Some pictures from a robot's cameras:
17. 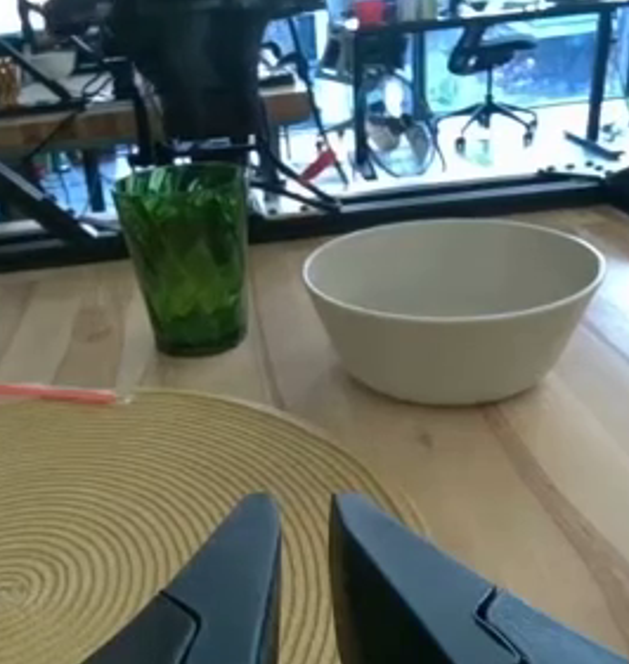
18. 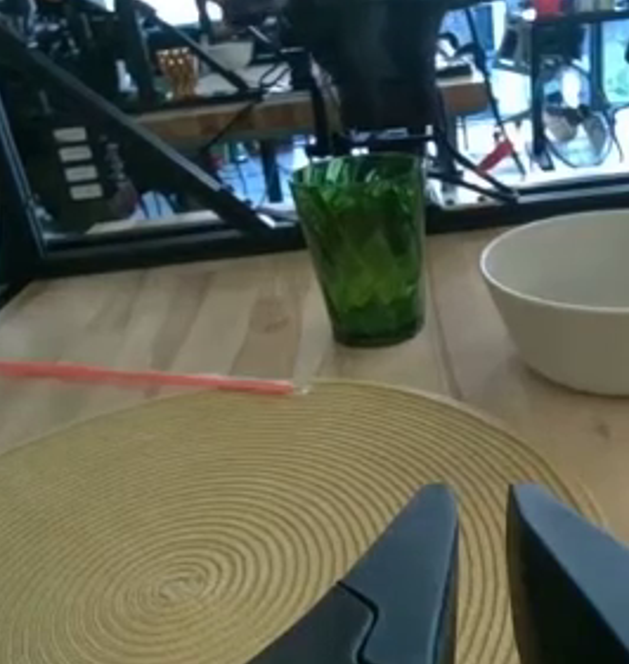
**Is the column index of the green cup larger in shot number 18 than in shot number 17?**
yes

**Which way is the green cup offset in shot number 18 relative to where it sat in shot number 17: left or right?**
right

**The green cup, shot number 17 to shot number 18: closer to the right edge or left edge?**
right edge

